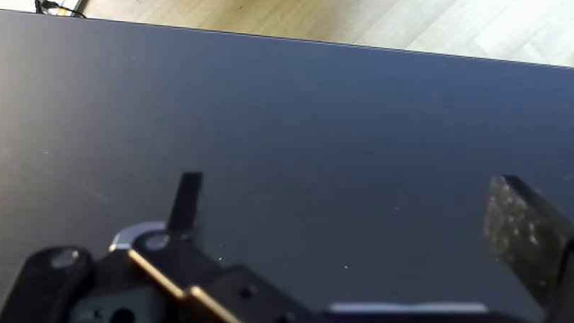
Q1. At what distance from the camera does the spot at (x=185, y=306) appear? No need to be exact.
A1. 4in

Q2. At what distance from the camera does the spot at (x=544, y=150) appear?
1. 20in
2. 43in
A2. 1. 20in

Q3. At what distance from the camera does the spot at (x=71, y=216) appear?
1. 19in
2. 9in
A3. 1. 19in

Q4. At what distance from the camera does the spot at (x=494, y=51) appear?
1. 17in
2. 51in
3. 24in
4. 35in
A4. 2. 51in

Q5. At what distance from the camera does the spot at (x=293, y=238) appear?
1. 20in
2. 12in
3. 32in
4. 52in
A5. 1. 20in

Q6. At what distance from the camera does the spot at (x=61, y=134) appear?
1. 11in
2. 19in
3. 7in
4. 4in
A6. 2. 19in

